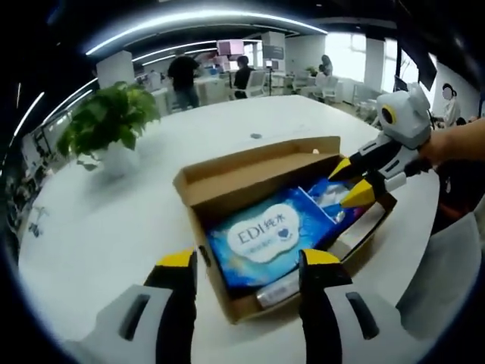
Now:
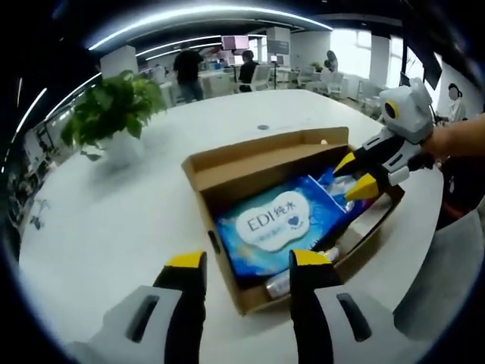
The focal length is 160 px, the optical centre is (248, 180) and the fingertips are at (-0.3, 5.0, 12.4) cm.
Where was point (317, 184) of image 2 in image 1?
[307, 196]
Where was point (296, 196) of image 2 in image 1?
[286, 208]
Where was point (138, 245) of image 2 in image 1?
[133, 254]
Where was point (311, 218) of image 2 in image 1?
[300, 229]
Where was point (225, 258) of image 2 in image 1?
[216, 269]
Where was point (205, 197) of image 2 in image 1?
[197, 212]
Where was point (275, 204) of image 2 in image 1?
[265, 217]
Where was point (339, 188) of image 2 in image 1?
[329, 199]
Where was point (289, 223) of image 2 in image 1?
[279, 236]
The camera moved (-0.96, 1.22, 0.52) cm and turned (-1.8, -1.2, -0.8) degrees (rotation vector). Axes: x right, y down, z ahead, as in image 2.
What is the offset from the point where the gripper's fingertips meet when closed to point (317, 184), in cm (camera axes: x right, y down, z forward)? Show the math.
Same point in image 1: (307, 196)
Lens distortion: small
Without the rotation = (307, 196) rotated by (1.8, 1.2, 0.8) degrees = (310, 192)
Parallax in y = 192 - 184 = 8 px, too small to triangulate
Depth: about 23.8 cm
Right of the camera: about 11.0 cm
Down from the camera: about 0.6 cm
From the fingertips = (right, down, depth) - fingertips = (11.0, 0.6, 23.8) - (-0.3, 5.0, 12.4) = (11.3, -4.4, 11.4) cm
Between the fingers? no
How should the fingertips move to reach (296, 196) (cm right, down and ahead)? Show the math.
Same point in image 1: (286, 208)
Lens distortion: small
Without the rotation = (286, 208) rotated by (1.8, 1.2, 0.8) degrees = (289, 204)
Parallax in y = 204 - 196 = 8 px, too small to triangulate
Depth: about 23.7 cm
Right of the camera: about 7.4 cm
Down from the camera: about 2.5 cm
From the fingertips = (right, down, depth) - fingertips = (7.4, 2.5, 23.7) - (-0.3, 5.0, 12.4) = (7.7, -2.5, 11.3) cm
Between the fingers? no
